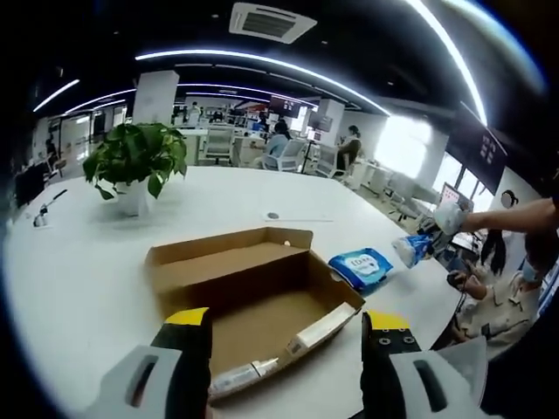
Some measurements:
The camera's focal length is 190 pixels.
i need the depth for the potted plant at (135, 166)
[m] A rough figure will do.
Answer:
Approximately 0.33 meters
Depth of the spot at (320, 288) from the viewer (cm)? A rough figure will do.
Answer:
Approximately 35 centimeters
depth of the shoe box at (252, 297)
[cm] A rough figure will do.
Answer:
Approximately 33 centimeters
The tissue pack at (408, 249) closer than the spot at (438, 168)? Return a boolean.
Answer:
True
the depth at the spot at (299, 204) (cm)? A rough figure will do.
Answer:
Approximately 77 centimeters
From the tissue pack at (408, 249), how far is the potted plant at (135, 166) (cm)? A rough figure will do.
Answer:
Approximately 74 centimeters
